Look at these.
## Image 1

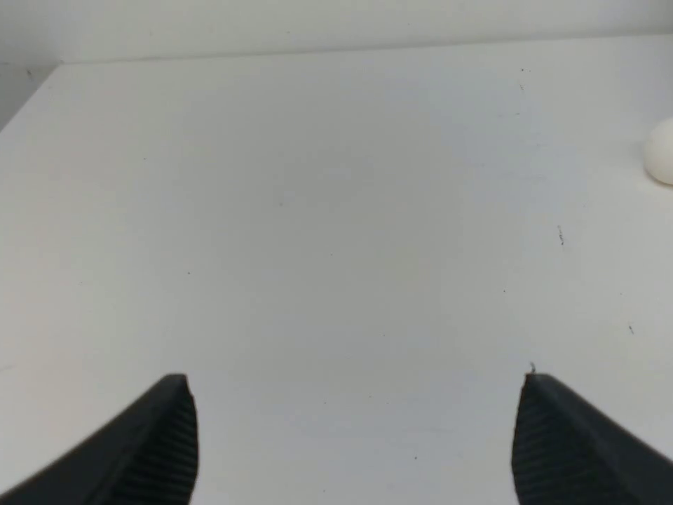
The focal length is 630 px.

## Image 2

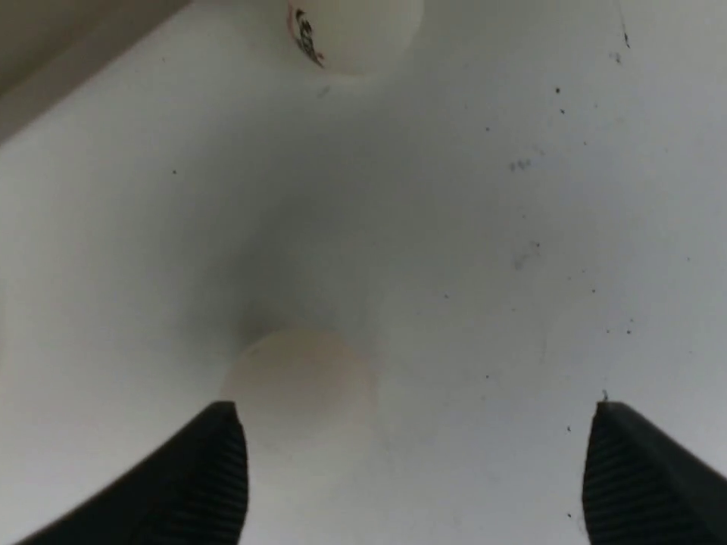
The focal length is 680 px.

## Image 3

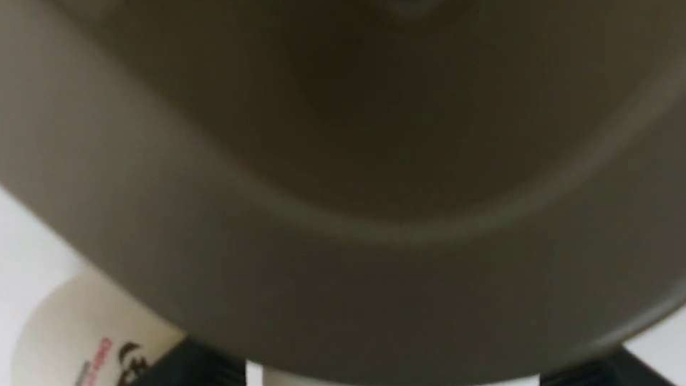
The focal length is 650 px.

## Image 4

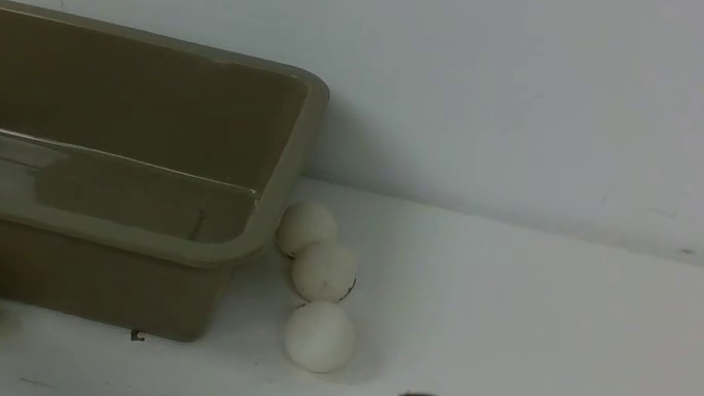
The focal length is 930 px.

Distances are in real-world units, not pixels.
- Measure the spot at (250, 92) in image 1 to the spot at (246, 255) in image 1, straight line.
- 19.6 cm
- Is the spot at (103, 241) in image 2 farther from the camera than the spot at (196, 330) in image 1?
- no
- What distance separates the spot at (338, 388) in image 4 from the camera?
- 52.1 cm
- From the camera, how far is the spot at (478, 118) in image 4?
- 65.9 cm
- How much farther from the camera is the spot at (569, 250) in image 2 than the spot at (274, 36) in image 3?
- 8.5 cm
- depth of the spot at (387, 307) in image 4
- 58.9 cm
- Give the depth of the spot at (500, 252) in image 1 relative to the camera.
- 34.5 cm
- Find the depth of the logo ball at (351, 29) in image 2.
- 18.4 cm
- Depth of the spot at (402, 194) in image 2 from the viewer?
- 21.0 cm
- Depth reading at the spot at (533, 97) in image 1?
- 47.1 cm
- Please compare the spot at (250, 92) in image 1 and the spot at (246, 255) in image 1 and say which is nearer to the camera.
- the spot at (246, 255) in image 1
